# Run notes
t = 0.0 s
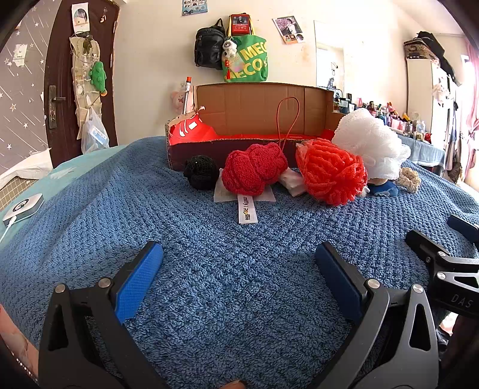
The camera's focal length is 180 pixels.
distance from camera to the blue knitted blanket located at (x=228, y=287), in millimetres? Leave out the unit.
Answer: 85
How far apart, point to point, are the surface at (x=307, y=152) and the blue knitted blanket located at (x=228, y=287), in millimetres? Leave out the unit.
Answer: 133
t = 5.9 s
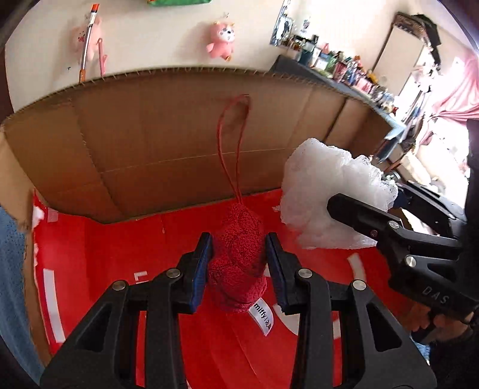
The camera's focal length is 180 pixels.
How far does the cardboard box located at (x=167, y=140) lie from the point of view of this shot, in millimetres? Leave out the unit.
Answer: 109
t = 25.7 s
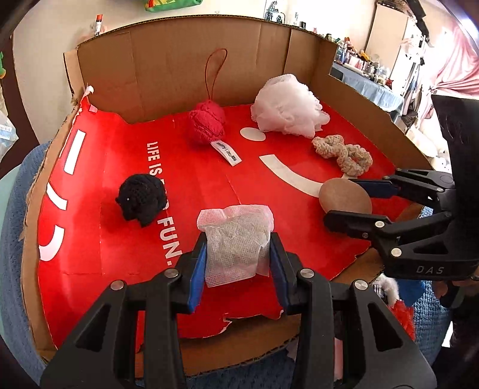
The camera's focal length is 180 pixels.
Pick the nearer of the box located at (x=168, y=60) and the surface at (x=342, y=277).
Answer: surface at (x=342, y=277)
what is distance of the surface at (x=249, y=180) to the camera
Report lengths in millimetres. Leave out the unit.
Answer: 166
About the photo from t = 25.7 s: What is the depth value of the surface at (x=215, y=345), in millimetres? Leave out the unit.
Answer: 76
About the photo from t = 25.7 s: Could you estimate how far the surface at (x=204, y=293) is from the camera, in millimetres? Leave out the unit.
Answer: 102
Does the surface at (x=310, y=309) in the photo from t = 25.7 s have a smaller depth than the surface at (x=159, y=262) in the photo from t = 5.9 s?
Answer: yes
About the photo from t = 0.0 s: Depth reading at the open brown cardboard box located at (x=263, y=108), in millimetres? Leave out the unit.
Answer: 436
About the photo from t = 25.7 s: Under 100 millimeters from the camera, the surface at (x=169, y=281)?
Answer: yes
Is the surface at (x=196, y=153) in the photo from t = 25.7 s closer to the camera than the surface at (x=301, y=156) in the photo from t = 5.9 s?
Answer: no
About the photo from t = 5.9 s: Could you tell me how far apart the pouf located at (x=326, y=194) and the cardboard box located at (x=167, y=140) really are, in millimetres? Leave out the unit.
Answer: 109
